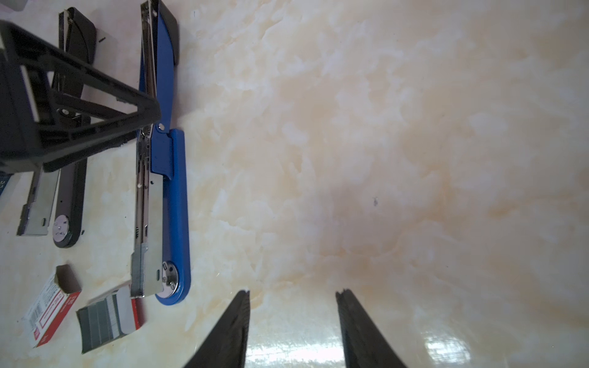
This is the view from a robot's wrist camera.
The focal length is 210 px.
The z-distance from the camera to the staples located at <105, 318> is 7.7 inches.
The z-distance from the camera to point <404, 244> is 5.4 inches.
The z-distance from the camera to point <126, 232> is 8.5 inches.
